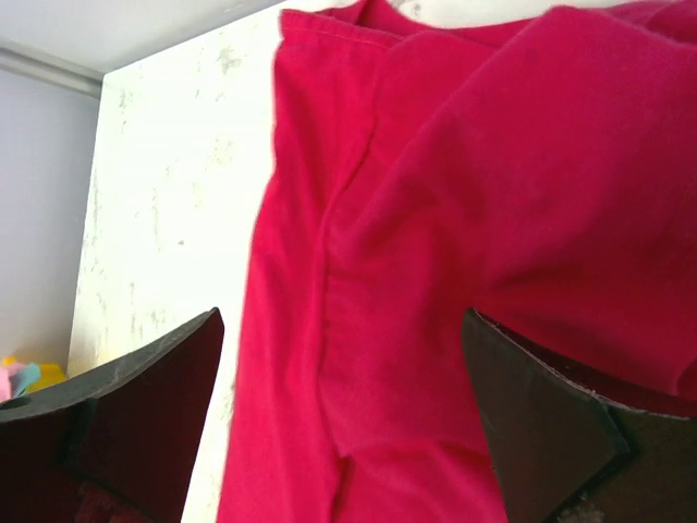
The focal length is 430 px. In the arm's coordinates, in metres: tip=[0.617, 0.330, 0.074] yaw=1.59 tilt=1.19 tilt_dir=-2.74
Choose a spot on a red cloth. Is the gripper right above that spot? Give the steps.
Red cloth: pixel (502, 169)
Spot straight below the gripper: (396, 323)
Gap right in the image ≈ 0.050 m
Gap up in the image ≈ 0.050 m
Image right, in the arm's axes = (cos(yaw), sin(yaw)) = (cos(1.59), sin(1.59)) = (-0.019, 1.000)
Image up, in the arm's axes = (-sin(yaw), cos(yaw)) = (-1.000, -0.019)
Move = gap right · image right + gap up · image up = 0.050 · (-0.019, 1.000) + 0.050 · (-1.000, -0.019) = (-0.051, 0.049) m
Goal = tip + move = (0.617, 0.330) + (-0.051, 0.049) = (0.566, 0.379) m
Length of the move = √((-0.051)² + 0.049²) = 0.071 m
Lined up (within 0.02 m)? 0.071 ≥ 0.02, so no
